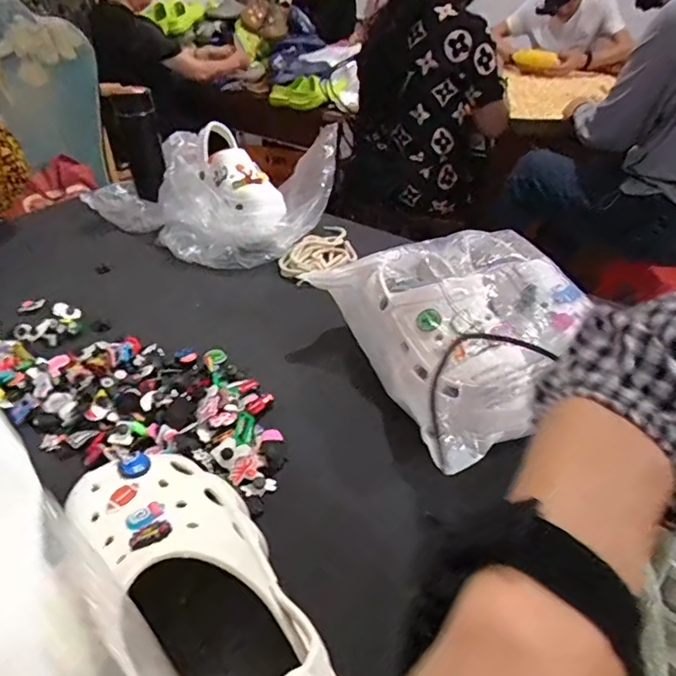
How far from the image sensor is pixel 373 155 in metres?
1.692

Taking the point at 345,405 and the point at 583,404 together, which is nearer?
the point at 583,404

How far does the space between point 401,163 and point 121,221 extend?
38.19 inches

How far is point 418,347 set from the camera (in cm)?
51.3

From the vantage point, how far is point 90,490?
0.379 meters

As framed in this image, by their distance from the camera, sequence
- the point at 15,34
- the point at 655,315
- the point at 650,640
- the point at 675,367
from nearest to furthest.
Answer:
the point at 675,367 → the point at 655,315 → the point at 650,640 → the point at 15,34

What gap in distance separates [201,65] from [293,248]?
1715 mm

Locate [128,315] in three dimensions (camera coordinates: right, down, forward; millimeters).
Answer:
(-273, -30, 688)

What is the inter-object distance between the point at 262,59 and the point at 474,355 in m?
2.597

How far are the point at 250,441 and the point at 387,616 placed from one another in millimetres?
191

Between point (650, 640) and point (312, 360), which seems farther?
point (650, 640)

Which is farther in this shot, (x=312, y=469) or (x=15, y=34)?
(x=15, y=34)

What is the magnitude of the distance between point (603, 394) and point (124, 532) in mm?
298

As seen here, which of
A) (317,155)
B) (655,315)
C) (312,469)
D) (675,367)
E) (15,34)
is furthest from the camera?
(15,34)

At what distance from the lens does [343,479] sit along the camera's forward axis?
47.5cm

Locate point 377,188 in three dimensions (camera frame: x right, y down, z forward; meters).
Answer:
(0.135, -0.509, 1.793)

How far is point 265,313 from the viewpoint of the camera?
0.670m

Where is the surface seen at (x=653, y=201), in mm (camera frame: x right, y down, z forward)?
(757, -328, 1266)

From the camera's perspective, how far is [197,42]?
2.451 metres

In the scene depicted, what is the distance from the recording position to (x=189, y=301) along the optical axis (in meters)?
0.701

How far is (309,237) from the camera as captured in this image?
810 mm

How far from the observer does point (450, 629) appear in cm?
16.0

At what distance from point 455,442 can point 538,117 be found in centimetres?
161.6
